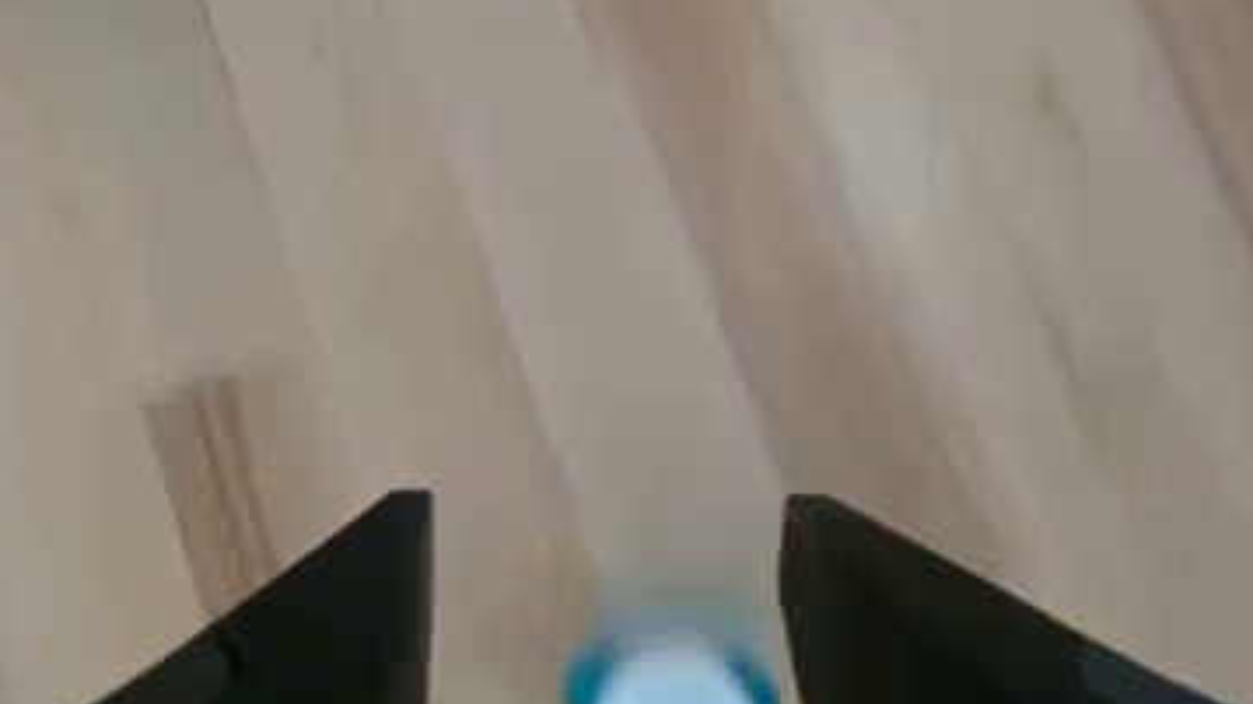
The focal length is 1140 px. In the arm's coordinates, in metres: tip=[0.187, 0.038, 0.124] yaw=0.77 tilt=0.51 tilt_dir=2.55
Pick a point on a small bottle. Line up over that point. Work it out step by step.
Small bottle: pixel (666, 684)
Going straight down, the gripper lands at: (625, 518)
Gap right in the picture ~ 0.005 m
Gap up in the picture ~ -0.022 m
Picture right, in the arm's axes = (cos(yaw), sin(yaw)) = (cos(0.77), sin(0.77)) = (0.718, 0.696)
Picture up, in the arm's axes = (-sin(yaw), cos(yaw)) = (-0.696, 0.718)
Move = gap right * picture right + gap up * picture up = 0.005 * (0.718, 0.696) + (-0.022) * (-0.696, 0.718) = (0.019, -0.012) m
Goal = tip + move = (0.187, 0.038) + (0.019, -0.012) = (0.206, 0.026) m
Distance to move = sqrt(0.019**2 + (-0.012)**2) = 0.022 m
Lined up already (within 0.02 m)? 0.022 >= 0.02, so no
